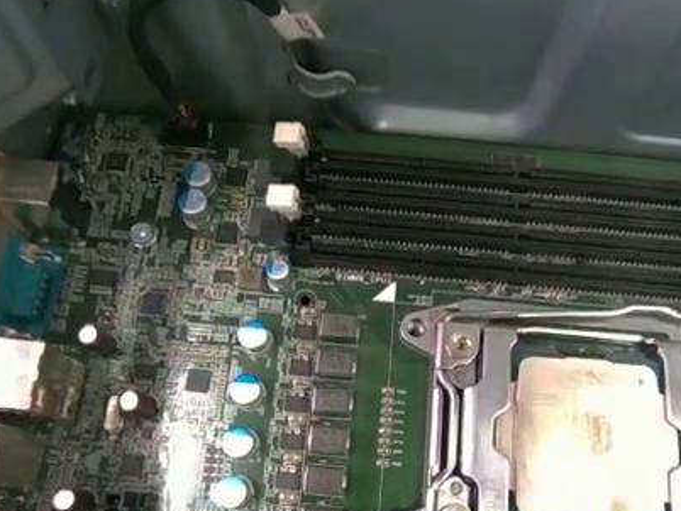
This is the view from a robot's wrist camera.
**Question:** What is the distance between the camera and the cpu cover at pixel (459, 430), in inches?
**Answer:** Measured from the camera, the cpu cover at pixel (459, 430) is 6.9 inches away.

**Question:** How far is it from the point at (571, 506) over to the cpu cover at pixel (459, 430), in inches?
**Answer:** The Euclidean distance from the point at (571, 506) to the cpu cover at pixel (459, 430) measures 1.3 inches.

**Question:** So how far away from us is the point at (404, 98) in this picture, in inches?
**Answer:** The point at (404, 98) has a depth from the camera of 8.1 inches.

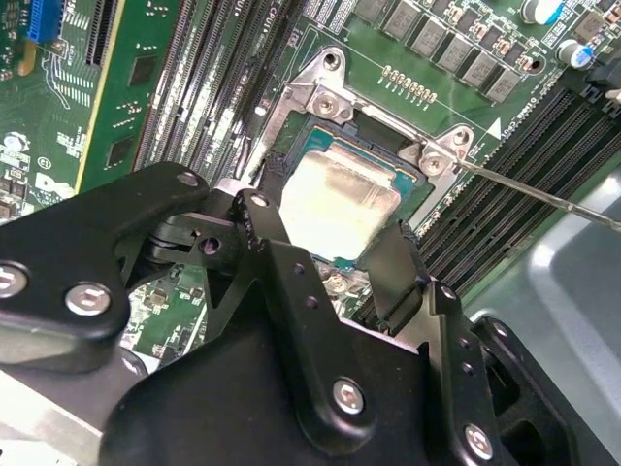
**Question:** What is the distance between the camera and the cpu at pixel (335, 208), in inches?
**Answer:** Measured from the camera, the cpu at pixel (335, 208) is 6.1 inches away.

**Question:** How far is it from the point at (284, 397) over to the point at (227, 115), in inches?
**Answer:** The Euclidean distance from the point at (284, 397) to the point at (227, 115) measures 4.2 inches.

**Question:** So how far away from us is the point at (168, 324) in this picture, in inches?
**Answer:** The point at (168, 324) has a depth from the camera of 8.2 inches.

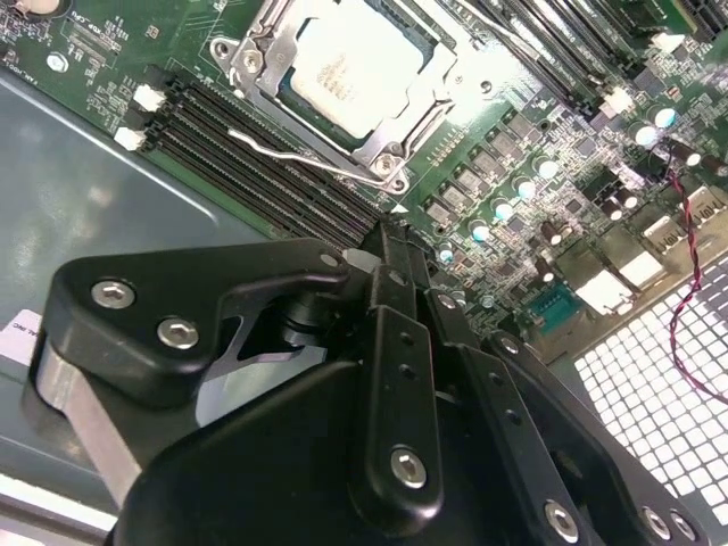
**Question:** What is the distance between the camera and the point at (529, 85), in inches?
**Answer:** Measured from the camera, the point at (529, 85) is 7.3 inches away.

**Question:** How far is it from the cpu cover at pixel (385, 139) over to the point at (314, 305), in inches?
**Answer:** The Euclidean distance from the cpu cover at pixel (385, 139) to the point at (314, 305) measures 4.3 inches.

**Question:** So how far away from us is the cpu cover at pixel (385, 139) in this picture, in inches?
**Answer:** The cpu cover at pixel (385, 139) has a depth from the camera of 7.6 inches.

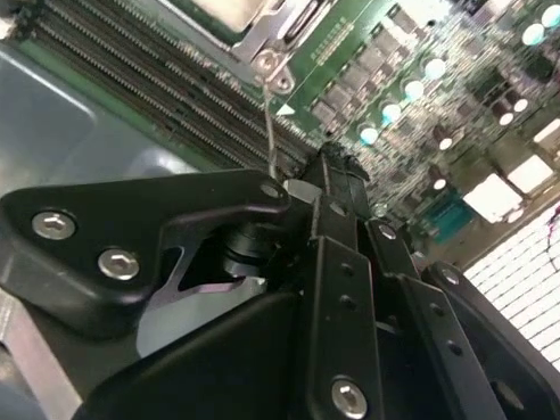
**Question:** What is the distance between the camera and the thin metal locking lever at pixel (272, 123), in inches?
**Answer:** Measured from the camera, the thin metal locking lever at pixel (272, 123) is 8.4 inches away.

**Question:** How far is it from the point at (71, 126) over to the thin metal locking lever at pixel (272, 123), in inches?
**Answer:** The Euclidean distance from the point at (71, 126) to the thin metal locking lever at pixel (272, 123) measures 3.7 inches.

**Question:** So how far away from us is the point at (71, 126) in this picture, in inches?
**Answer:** The point at (71, 126) has a depth from the camera of 8.5 inches.

